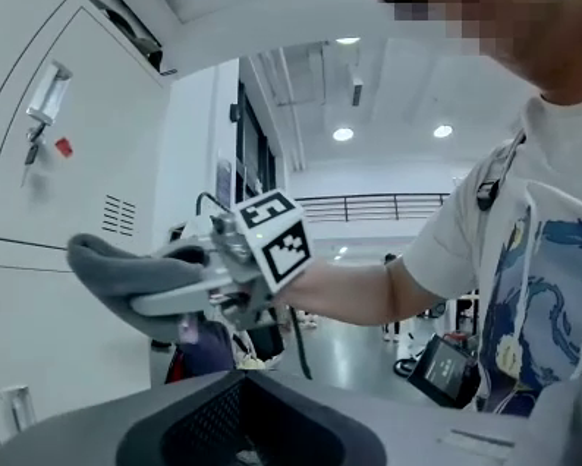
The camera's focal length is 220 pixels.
Camera-to-surface at (251, 358) range? Approx. 0.86 meters
Estimate the distance between the camera and the surface at (329, 110). Approx. 5.17 meters
dist the surface at (346, 241) to the surface at (90, 375)? Approx. 6.53 meters
Is the surface at (396, 391) further back in the scene than the surface at (216, 364)? (Y/N) Y
Which one's further back, the surface at (90, 375) or the surface at (348, 243)? The surface at (348, 243)
